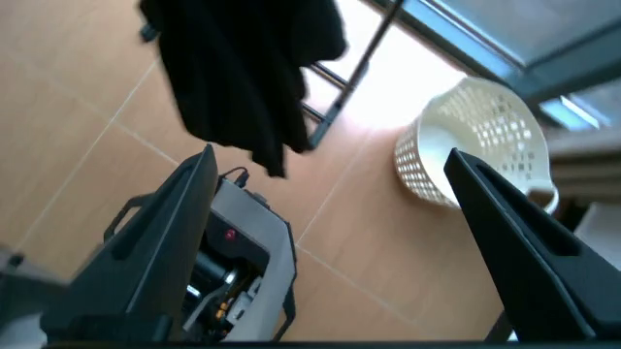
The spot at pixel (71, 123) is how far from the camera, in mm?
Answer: 1137mm
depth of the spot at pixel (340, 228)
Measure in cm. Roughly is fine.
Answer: 118cm
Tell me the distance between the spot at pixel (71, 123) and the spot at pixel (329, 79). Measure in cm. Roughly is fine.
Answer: 97cm
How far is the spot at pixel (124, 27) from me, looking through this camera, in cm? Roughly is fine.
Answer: 117cm
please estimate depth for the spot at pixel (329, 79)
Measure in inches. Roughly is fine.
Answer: 48in
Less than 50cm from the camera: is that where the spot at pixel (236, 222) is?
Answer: No
